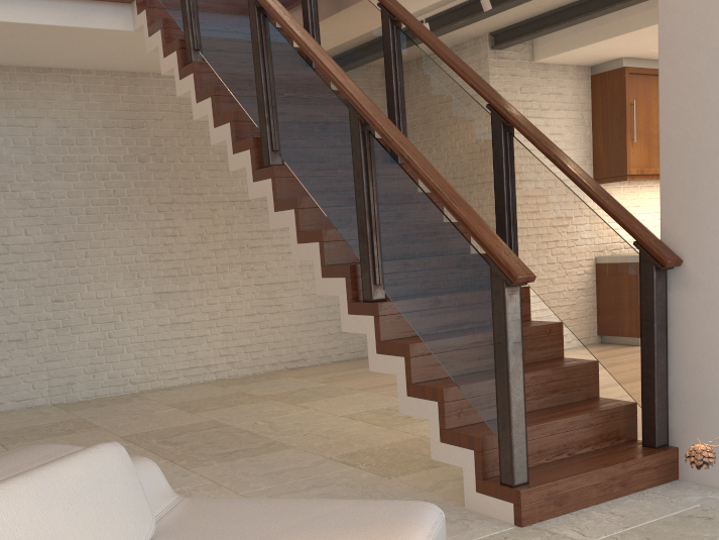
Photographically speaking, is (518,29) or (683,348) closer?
(683,348)

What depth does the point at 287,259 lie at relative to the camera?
913cm

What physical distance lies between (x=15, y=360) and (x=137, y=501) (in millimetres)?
6045

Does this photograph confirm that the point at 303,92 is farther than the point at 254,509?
Yes

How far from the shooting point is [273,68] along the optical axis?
17.0 feet

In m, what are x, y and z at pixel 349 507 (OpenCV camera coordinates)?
(-0.03, 0.63, 2.28)

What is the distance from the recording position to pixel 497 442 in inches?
149

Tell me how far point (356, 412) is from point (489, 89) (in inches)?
101

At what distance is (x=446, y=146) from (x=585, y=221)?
47.7 inches

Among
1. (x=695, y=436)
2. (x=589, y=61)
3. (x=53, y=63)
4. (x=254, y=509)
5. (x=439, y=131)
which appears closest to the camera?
(x=254, y=509)

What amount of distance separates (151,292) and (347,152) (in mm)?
4314

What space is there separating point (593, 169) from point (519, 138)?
1021mm

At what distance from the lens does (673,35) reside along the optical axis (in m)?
4.00

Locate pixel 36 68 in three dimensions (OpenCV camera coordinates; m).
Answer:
(-2.72, -1.66, 7.95)

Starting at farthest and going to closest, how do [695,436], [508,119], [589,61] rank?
[589,61] > [508,119] > [695,436]

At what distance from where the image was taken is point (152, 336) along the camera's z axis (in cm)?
838

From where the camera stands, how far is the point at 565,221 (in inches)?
179

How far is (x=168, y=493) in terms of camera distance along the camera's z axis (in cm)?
247

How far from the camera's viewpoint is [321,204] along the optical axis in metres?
4.86

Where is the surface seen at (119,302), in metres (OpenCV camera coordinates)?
(-2.20, 0.31, 8.23)

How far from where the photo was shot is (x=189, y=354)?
8.55 metres

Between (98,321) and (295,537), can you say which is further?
(98,321)

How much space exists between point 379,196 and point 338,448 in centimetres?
170
